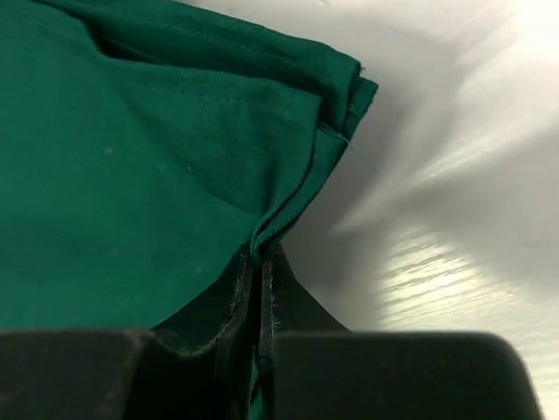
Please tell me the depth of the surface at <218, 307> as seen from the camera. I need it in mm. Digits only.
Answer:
91
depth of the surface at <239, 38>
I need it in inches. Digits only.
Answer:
5.8
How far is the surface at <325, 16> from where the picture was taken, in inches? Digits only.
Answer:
6.0
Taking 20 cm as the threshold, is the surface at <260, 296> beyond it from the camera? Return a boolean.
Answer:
false
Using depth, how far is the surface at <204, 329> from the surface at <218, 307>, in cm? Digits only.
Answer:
1.2
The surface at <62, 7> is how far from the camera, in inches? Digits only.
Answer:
6.6
